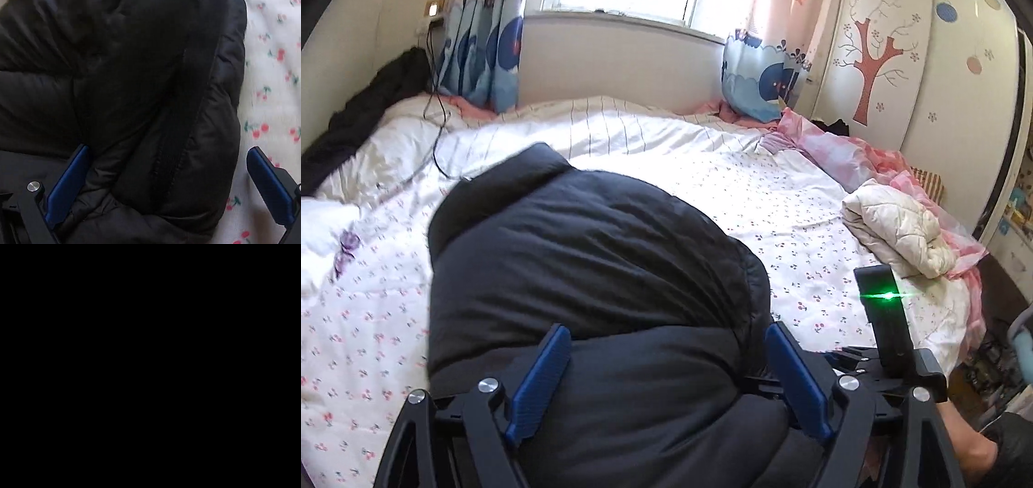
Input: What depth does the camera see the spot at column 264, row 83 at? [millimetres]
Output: 141
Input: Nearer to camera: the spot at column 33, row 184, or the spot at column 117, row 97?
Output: spot at column 33, row 184
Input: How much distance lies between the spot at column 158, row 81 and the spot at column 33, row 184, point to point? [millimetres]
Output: 89
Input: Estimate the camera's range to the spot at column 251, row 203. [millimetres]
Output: 111
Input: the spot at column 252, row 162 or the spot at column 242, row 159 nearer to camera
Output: spot at column 252, row 162
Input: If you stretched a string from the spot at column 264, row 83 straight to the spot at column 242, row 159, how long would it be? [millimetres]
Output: 70
